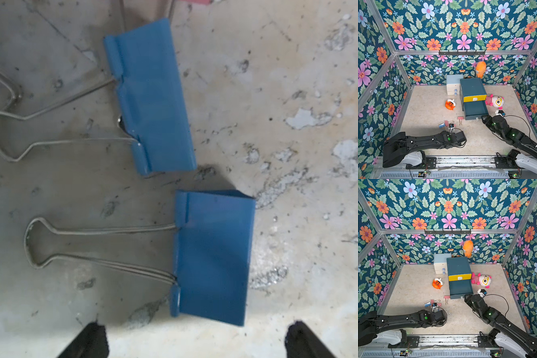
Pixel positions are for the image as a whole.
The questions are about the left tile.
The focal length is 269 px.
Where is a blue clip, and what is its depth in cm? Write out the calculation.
Position in the image: (211, 257)
Edge pixels: (23, 238), (249, 258)
Apparent size = sqrt((249 - 23)^2 + (258 - 238)^2) = 227 px
True size: about 9.8 cm
Distance = focal length * true size / apparent size = 269 * 9.8 / 227 = 11.6 cm
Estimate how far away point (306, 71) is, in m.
0.128
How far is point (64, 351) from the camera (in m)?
0.080
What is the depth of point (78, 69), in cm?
11.3
